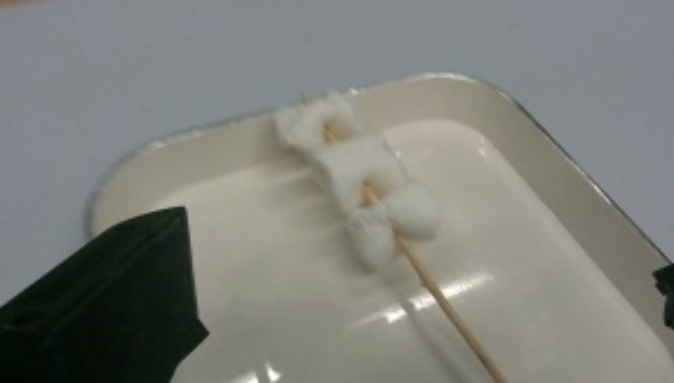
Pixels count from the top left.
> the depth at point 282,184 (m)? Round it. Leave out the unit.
0.18
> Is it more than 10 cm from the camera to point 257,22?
yes
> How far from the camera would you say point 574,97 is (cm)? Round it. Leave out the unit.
22
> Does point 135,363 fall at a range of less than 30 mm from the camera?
no
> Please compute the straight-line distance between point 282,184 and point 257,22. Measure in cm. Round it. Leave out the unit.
10
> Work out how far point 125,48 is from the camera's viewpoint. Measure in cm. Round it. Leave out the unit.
23
